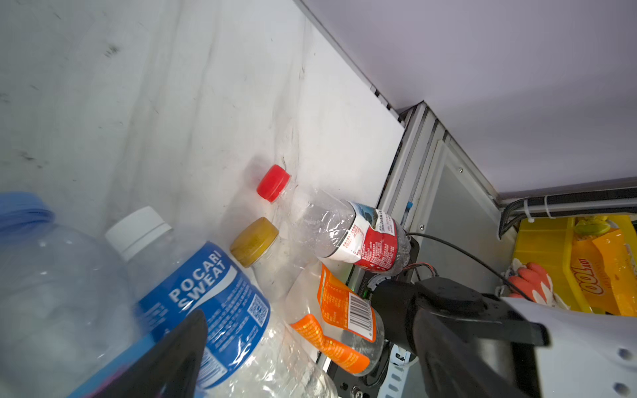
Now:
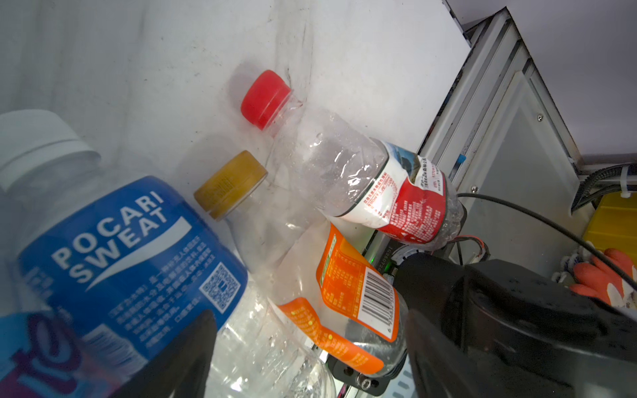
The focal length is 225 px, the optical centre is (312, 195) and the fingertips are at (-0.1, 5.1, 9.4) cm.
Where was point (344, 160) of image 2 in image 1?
[328, 219]
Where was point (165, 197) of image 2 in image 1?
[221, 253]
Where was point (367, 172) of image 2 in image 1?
[343, 225]
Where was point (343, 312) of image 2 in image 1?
[337, 325]
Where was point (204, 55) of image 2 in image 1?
[229, 155]
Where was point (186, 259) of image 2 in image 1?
[238, 292]
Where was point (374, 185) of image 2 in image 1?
[348, 234]
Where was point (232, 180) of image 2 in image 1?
[260, 240]
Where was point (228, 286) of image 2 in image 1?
[262, 309]
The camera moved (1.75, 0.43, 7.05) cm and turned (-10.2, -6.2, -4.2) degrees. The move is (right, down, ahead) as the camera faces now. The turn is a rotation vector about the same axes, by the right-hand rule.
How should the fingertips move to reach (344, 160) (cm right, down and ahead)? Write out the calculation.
Match in image 1: (328, 219)
Lens distortion: small, but non-square pixels can throw off triangulation
Depth ≈ 14.1 cm
Right of the camera = (x − centre x) × depth / focal length = (344 − 312) × 14.1 / 225 = 2.0 cm
Down from the camera = (y − centre y) × depth / focal length = (160 − 195) × 14.1 / 225 = -2.2 cm
From the fingertips = (right, down, depth) − fingertips = (2.0, -2.2, 14.1) − (-0.1, 5.1, 9.4) = (2.1, -7.3, 4.7) cm
Would the fingertips close on that exact spot? no
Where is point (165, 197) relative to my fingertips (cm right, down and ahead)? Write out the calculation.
Match in image 1: (221, 253)
Lens distortion: small
Without the rotation = (221, 253) rotated by (10.2, 6.2, 4.2) degrees = (248, 205)
Disparity in x = 248 − 165 = 83 px
Pixels from centre = 248 − 312 = -64 px
Depth = (focal length × move right − pixels from centre × move ahead) / disparity = (225 × 1.75 − (-64) × 7.05) / 83 = (393.75 − (-451.2)) / 83 = 844.95 / 83 = 10.2 cm
Right of the camera = (x − centre x) × depth / focal length = (165 − 312) × 10.2 / 225 = -6.7 cm
Down from the camera = (y − centre y) × depth / focal length = (197 − 195) × 10.2 / 225 = 0.1 cm
From the fingertips = (right, down, depth) − fingertips = (-6.7, 0.1, 10.2) − (-0.1, 5.1, 9.4) = (-6.6, -5.0, 0.8) cm
Would the fingertips close on that exact spot? no
